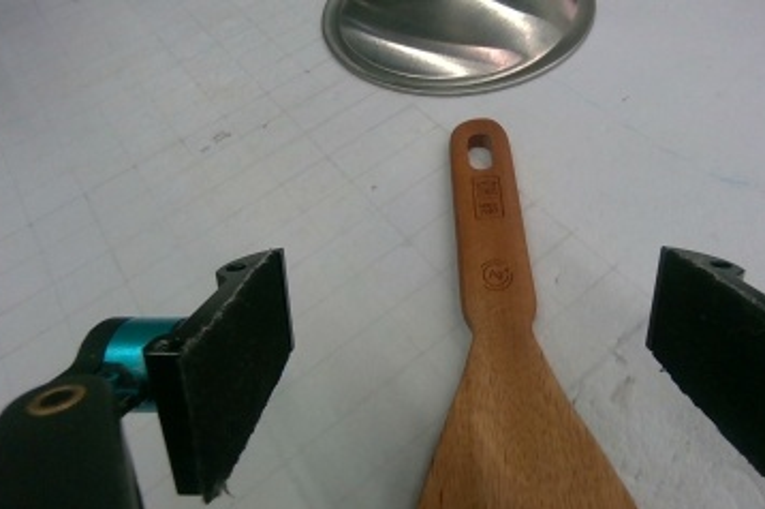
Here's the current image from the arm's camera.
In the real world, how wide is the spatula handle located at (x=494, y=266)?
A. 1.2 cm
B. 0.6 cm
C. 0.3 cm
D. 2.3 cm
D. 2.3 cm
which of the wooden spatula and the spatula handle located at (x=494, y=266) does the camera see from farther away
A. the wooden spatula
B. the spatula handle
B. the spatula handle
